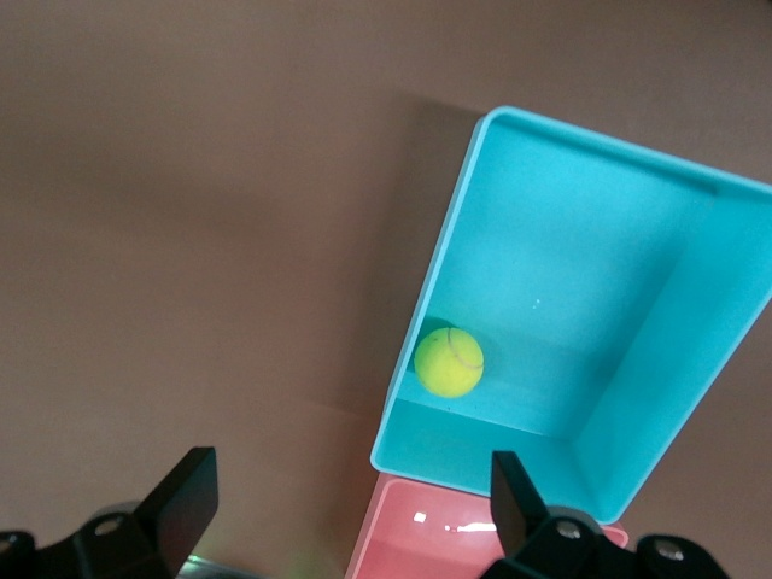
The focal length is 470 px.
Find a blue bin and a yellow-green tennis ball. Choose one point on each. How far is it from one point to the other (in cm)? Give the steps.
Blue bin: at (601, 262), depth ≈ 42.2 cm
Yellow-green tennis ball: at (449, 356), depth ≈ 40.9 cm
Gap in the image plane ≈ 16.3 cm
Depth gap = 42.2 - 40.9 = 1.3 cm
Distance = √(gap in the image plane² + depth gap²) = √(16.3² + 1.3²) = 16.4 cm
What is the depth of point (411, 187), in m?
0.402
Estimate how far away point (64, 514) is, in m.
0.599
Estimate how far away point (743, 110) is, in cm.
36.4
